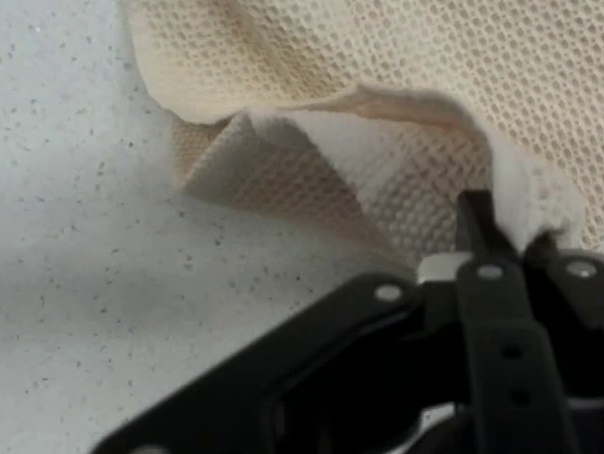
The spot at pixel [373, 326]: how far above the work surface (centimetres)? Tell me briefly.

It's 21.2 centimeters up.

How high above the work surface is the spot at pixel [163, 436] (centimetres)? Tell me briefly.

It's 23.8 centimeters up.

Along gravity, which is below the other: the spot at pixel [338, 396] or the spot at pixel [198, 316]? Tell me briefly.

It's the spot at pixel [198, 316].

